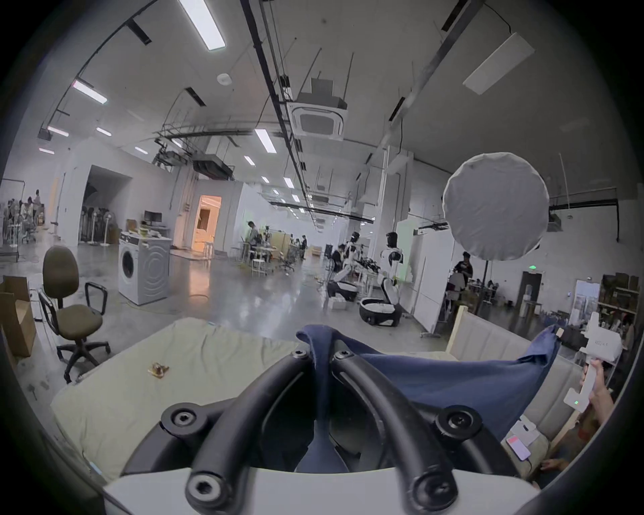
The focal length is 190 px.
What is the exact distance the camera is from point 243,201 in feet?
22.017

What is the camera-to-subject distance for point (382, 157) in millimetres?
6271

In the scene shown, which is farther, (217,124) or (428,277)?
(217,124)

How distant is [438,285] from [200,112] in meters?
8.482

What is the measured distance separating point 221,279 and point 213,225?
371.7cm

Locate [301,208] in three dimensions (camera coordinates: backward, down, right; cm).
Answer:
(-748.3, -202.4, -82.9)

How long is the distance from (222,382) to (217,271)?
14.994 feet

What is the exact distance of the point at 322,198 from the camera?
7.763m

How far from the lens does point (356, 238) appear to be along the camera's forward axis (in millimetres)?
4345

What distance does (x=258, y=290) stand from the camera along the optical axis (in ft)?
12.634

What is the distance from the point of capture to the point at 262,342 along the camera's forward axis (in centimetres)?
104.5

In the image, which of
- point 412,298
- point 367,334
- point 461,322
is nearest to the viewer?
point 461,322

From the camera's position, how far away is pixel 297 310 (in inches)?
124.95

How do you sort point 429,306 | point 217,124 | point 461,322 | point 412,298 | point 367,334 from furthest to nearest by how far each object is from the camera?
point 217,124 > point 412,298 > point 429,306 > point 367,334 > point 461,322

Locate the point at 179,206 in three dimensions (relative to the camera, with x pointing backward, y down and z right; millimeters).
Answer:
(-5758, -1954, -5382)

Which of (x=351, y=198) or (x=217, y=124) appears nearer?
(x=217, y=124)

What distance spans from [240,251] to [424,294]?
6126mm

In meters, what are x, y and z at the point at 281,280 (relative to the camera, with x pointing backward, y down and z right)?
(-5.204, 0.616, -1.141)

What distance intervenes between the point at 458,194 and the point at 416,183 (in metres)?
6.298

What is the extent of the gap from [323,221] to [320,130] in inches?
181.83

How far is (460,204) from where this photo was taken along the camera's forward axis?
1069mm

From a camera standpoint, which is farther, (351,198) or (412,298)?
(351,198)

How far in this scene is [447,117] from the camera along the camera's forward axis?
3280 mm
